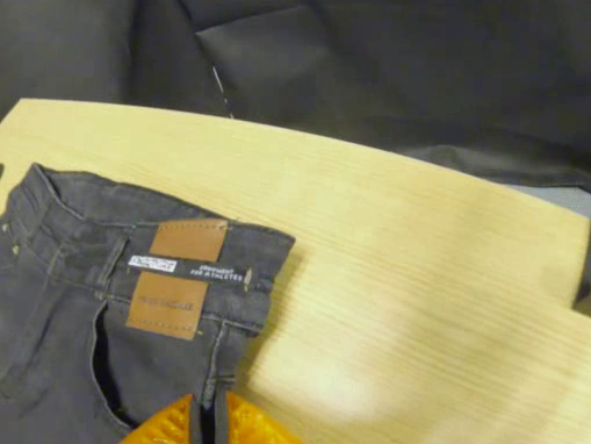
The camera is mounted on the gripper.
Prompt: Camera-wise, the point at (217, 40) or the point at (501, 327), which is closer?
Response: The point at (501, 327)

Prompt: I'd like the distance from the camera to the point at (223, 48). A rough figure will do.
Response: Around 31 inches

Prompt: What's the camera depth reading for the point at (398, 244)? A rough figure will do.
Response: Around 7 inches

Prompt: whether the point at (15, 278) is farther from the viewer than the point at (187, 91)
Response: No

